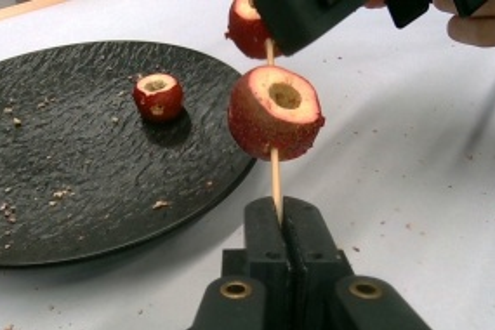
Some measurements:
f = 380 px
For the black plate located at column 0, row 195, the stationary target, which direction must the skewer located at column 268, row 47 be moved horizontally in the image?
a: left b: right
a: left
Direction check: does moving the fruit located at column 273, row 112 to the black plate located at column 0, row 195 mean going left or right in the image?
a: left b: right
a: left
Does the skewer located at column 268, row 47 have to move farther from or closer to the camera to get to the fruit located at column 273, row 112?
a: closer b: farther
a: closer
The fruit located at column 273, row 112 wider than 0.01 m?
a: No b: Yes
b: Yes
With respect to the camera, is the fruit located at column 273, row 112 moved farther or closer when it's brought to the black plate located at column 0, row 195?
a: closer b: farther
b: farther
with the fruit located at column 273, row 112 as reference, is the skewer located at column 268, row 47 up or down in the image
a: up b: down
a: up
